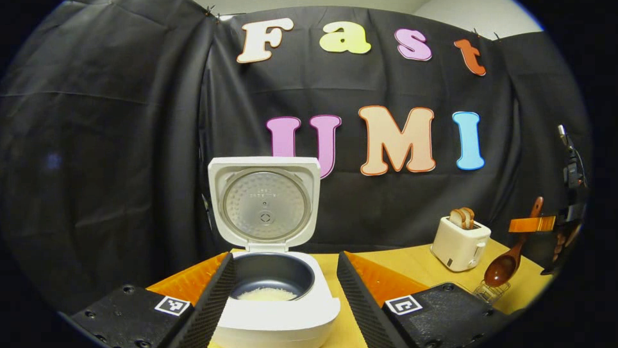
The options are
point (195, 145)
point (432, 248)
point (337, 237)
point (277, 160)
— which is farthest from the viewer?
point (337, 237)

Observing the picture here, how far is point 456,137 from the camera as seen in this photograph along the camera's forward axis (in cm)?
73.0

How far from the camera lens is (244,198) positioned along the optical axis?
0.406m

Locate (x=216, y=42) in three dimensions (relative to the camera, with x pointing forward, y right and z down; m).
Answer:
(0.758, -0.452, -0.757)

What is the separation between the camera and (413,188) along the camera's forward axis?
2.524 feet

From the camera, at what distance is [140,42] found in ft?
1.149

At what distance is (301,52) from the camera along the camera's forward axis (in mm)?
764

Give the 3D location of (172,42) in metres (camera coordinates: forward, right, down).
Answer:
(0.508, -0.526, -0.593)

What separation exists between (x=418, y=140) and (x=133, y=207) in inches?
41.22

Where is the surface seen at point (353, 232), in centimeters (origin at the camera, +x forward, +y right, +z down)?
(81.5, 19.0, 27.8)

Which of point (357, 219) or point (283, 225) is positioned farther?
point (357, 219)

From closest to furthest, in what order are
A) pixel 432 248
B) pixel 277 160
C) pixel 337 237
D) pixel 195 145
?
1. pixel 277 160
2. pixel 432 248
3. pixel 195 145
4. pixel 337 237

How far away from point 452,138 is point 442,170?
17.1 cm

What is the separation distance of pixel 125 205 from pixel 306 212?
51.6 cm

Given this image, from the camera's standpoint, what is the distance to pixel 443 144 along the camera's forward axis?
2.433ft

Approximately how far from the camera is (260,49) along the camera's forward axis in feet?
2.576

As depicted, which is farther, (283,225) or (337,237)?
(337,237)

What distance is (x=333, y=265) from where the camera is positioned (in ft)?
1.954

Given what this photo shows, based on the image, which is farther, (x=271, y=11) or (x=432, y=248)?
(x=271, y=11)

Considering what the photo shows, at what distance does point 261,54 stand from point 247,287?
1019mm

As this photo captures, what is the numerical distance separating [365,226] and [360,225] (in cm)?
2.3

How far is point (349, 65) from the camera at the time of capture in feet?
2.436

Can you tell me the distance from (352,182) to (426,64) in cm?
71.6
